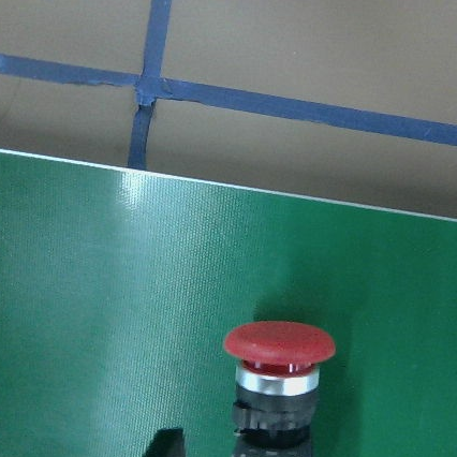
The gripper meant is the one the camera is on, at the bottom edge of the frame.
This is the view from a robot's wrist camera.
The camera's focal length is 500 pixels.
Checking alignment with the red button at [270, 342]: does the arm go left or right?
left

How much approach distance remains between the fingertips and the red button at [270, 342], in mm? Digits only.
19

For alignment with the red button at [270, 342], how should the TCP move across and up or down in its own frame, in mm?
left: 21 and up: 26

